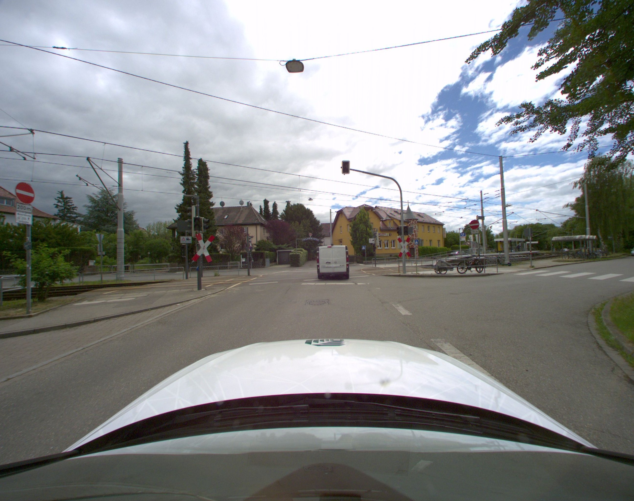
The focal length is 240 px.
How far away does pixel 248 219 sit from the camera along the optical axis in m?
44.5

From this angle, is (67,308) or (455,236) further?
(455,236)

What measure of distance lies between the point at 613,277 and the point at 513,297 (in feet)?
31.6

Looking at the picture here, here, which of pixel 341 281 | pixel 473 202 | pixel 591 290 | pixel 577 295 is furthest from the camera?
pixel 473 202

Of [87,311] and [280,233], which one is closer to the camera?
[87,311]

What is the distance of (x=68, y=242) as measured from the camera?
26207mm

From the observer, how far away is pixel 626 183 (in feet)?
129

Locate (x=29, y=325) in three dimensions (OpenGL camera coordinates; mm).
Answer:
(-7134, -1836, -5805)

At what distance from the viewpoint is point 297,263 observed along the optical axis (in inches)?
1353

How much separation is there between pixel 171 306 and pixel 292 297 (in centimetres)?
385

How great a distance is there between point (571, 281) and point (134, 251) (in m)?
51.2

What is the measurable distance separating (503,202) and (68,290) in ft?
98.5

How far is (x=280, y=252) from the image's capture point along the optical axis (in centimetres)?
3951

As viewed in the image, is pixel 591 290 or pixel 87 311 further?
pixel 591 290

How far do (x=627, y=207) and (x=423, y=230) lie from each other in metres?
31.6

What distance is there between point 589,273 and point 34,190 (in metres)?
24.9

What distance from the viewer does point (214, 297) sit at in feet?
28.8

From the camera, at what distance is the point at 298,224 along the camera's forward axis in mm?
47364

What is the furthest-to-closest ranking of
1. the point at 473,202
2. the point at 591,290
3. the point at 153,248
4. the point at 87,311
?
the point at 153,248 > the point at 473,202 > the point at 591,290 > the point at 87,311

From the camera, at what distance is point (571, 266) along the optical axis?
1916 cm

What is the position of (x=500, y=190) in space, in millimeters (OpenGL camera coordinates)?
(15912, 5169, -21057)

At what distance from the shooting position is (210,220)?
31058 millimetres

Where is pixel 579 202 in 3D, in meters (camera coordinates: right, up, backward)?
(40.51, 7.19, -37.27)
